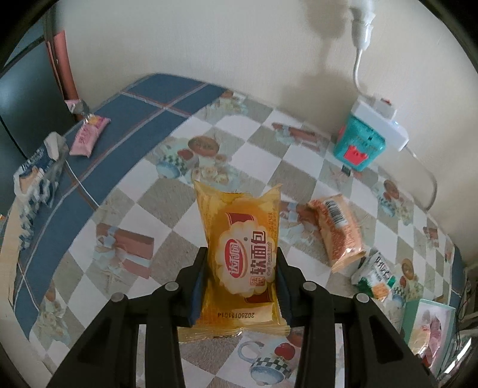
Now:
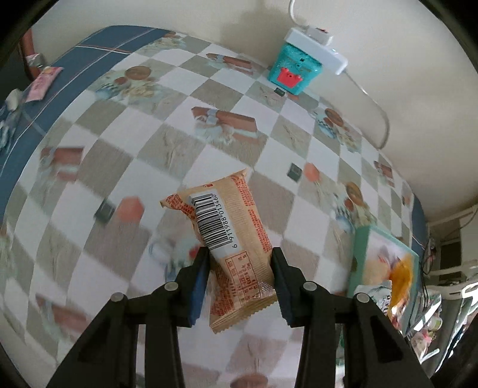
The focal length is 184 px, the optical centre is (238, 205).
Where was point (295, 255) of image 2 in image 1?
hidden
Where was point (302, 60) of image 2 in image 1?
[370, 138]
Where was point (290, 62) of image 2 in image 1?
[358, 140]
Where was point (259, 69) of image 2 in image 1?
[324, 143]
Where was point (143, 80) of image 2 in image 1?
[212, 157]
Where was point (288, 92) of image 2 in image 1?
[353, 169]
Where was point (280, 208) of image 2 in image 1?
hidden
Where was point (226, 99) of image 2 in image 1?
[302, 187]
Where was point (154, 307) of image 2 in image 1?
on the gripper
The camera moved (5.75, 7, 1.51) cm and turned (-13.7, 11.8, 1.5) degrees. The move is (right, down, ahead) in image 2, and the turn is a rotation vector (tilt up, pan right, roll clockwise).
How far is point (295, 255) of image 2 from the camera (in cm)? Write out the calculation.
Same point in image 1: hidden, so can't triangulate
Estimated depth ≈ 20.9 cm
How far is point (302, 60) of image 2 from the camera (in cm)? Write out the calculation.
Same point in image 1: (370, 138)
Lens distortion: too large to triangulate
Estimated depth ≈ 22.2 cm
